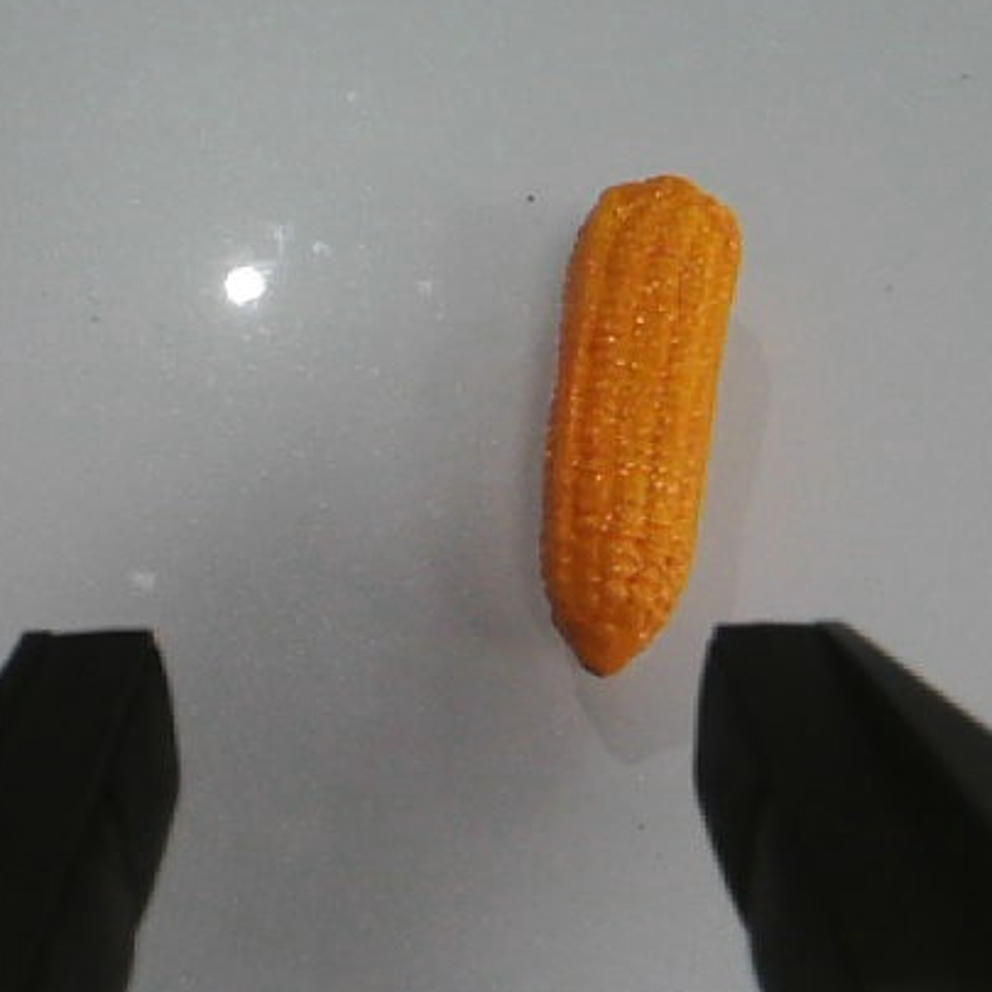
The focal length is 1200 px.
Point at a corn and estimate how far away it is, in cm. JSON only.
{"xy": [655, 260], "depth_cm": 31.9}
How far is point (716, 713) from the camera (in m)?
0.108
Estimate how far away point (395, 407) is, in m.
0.351
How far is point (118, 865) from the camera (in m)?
0.095
